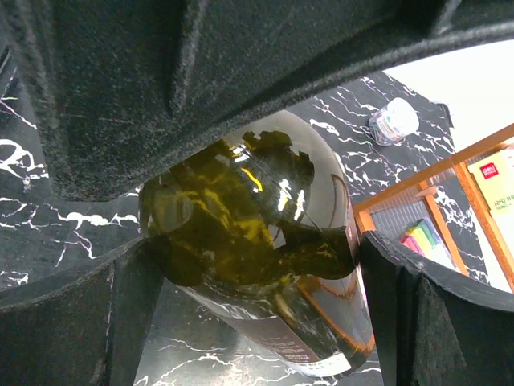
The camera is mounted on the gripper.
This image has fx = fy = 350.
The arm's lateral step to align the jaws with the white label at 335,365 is 3.4 centimetres right.
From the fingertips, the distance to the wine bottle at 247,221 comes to 4.9 centimetres.
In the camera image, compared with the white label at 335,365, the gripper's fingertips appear higher.
